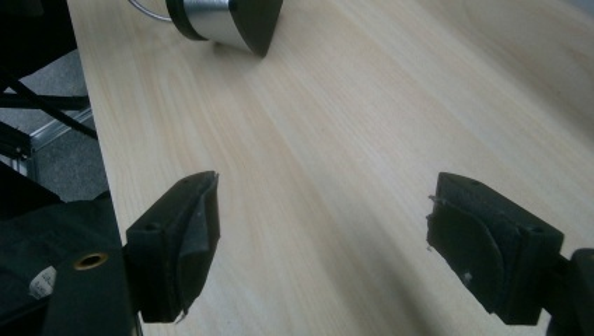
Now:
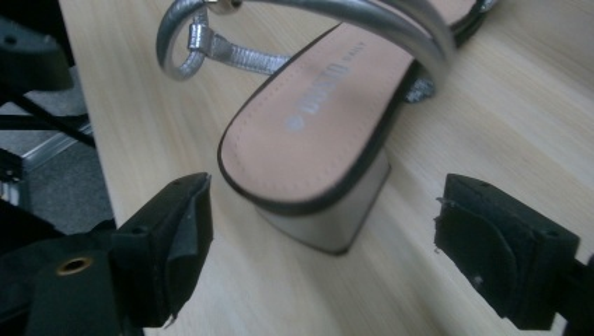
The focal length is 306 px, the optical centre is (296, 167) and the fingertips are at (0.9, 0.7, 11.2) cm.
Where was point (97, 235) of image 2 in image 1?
[99, 203]
